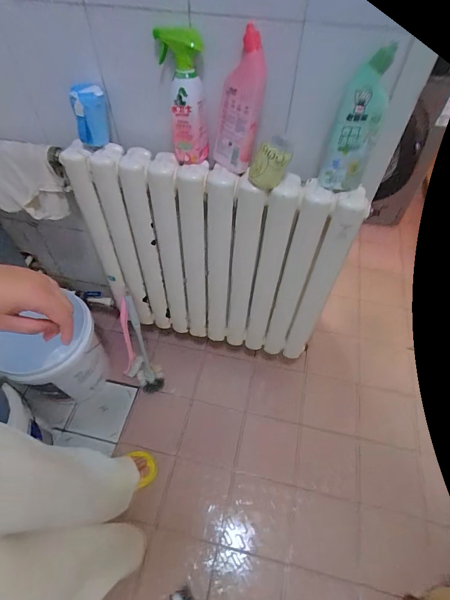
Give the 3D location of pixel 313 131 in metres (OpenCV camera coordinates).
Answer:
(0.223, -0.426, 0.847)

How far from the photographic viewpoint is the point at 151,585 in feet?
3.044

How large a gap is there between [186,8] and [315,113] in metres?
0.359

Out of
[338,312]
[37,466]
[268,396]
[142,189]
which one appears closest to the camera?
[37,466]

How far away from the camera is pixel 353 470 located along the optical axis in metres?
1.083

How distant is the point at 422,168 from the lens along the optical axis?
1363 mm

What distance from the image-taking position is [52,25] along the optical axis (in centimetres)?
66.3

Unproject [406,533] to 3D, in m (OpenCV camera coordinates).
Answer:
(0.525, 0.675, 0.971)

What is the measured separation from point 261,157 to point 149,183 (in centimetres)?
26.3

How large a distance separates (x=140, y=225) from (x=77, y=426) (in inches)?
29.23

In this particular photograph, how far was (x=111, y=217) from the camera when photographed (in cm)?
85.1

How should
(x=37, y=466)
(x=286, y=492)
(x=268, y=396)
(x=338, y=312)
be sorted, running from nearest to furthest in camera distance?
(x=37, y=466) < (x=286, y=492) < (x=268, y=396) < (x=338, y=312)

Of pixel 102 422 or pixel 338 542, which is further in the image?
pixel 102 422

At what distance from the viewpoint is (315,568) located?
37.49 inches

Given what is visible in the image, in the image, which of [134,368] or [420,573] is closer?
[420,573]

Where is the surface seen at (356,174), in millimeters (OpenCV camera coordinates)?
(263, -251, 673)

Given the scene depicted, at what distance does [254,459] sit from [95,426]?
553 millimetres

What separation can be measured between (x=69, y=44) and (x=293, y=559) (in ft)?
4.595

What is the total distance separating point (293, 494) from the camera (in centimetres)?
105.4

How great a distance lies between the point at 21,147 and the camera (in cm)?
77.8

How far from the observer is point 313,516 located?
3.342 feet

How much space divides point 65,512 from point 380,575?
33.66 inches

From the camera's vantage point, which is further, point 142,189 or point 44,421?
point 44,421
